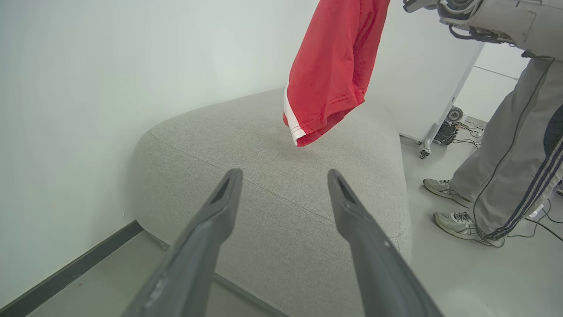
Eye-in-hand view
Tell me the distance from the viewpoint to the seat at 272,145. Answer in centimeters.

39.9

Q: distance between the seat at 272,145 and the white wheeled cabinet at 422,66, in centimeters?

142.4

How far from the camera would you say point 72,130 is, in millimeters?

333

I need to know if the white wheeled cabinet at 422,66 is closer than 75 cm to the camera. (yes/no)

no

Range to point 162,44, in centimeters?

41.1

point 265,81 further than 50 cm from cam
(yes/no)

yes

